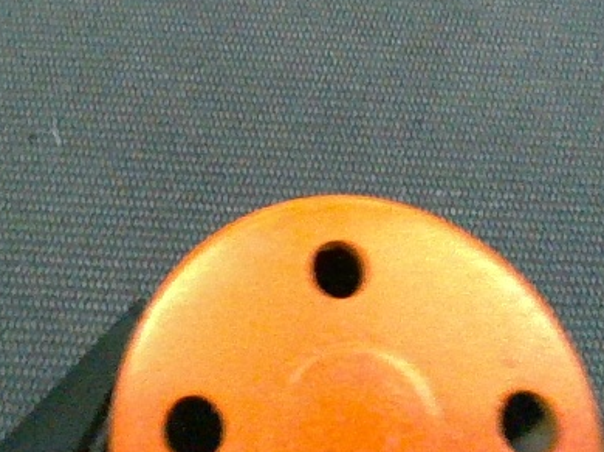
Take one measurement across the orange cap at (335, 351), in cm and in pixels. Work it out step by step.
Actual size ≈ 4.9 cm
Edges: (127, 351), (573, 351)
Size in the image = 573 - 127 = 446 px
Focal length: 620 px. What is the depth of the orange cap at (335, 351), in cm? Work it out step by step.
Distance from the camera = focal length · actual size / size in the image = 620 · 4.9 / 446 = 6.8 cm
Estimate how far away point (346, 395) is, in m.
0.065
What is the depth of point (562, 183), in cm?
14.5
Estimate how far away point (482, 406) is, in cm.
6.5
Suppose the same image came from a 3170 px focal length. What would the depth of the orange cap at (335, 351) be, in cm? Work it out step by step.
Distance from the camera = focal length · actual size / size in the image = 3170 · 4.9 / 446 = 34.8 cm
